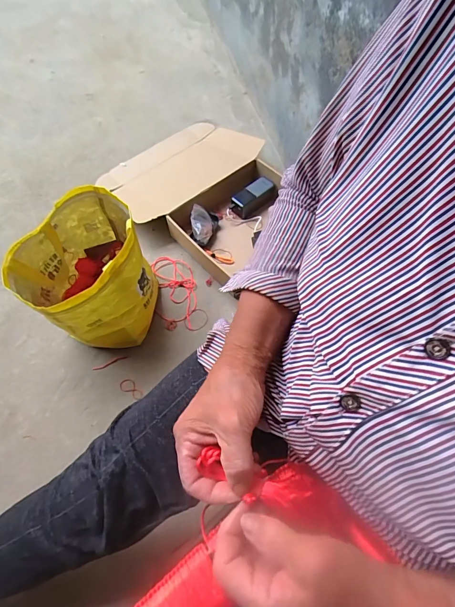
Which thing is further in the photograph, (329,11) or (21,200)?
(21,200)

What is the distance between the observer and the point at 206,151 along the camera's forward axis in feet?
3.41

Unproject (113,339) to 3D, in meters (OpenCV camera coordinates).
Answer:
(-0.251, 0.079, 0.763)

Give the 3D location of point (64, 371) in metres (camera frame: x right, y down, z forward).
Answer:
(-0.368, 0.155, 0.783)

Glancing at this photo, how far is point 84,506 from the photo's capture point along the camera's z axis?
423 mm

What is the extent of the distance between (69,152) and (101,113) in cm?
17.7

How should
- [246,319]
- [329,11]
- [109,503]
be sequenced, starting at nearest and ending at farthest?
[246,319], [109,503], [329,11]

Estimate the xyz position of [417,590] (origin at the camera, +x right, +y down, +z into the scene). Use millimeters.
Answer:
(132, 199, 241)

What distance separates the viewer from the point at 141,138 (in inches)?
43.72

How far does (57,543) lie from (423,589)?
41.8 centimetres

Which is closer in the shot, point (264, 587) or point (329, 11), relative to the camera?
point (264, 587)

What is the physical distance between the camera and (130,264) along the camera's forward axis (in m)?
0.65

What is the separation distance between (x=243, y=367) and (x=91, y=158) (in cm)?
98.2

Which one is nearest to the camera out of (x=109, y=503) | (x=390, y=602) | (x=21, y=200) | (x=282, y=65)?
(x=390, y=602)

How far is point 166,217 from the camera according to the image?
0.87 meters

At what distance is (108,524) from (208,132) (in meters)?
1.04

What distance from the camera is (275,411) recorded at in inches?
14.01

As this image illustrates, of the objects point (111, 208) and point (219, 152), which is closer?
point (111, 208)

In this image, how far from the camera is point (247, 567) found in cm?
25.2

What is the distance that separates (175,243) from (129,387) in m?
0.39

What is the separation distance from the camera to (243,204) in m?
0.93

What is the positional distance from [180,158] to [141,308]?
0.54 meters

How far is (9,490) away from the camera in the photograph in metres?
0.66
